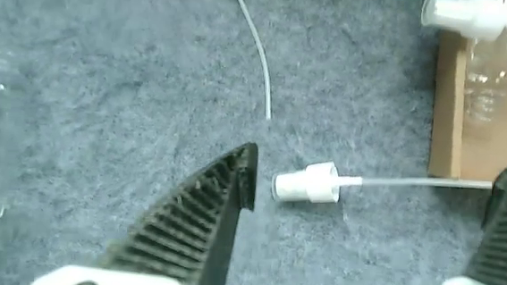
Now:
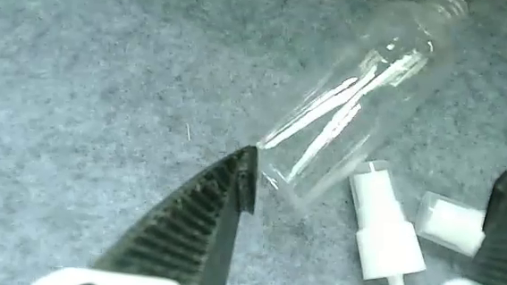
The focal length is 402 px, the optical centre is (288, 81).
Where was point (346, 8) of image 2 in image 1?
out of view
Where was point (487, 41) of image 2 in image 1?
out of view
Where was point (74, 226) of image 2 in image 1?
[63, 11]
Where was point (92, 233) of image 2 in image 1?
[75, 12]
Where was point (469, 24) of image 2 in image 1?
out of view
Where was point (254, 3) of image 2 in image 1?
out of view
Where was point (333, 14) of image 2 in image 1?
out of view
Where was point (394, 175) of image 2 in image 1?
out of view
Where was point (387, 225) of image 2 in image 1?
out of view
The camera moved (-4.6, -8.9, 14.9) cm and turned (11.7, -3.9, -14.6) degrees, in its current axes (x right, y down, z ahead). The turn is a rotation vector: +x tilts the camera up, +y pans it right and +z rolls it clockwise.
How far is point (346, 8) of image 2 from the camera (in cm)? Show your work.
In image 1: out of view, so can't triangulate
Depth ≈ 20.8 cm
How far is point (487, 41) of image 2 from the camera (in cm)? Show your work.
In image 1: out of view, so can't triangulate
Depth ≈ 19.9 cm
